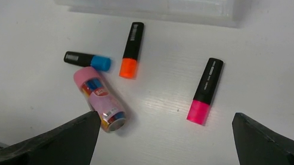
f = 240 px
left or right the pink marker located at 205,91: Right.
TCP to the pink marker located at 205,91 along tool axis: 14 centimetres.
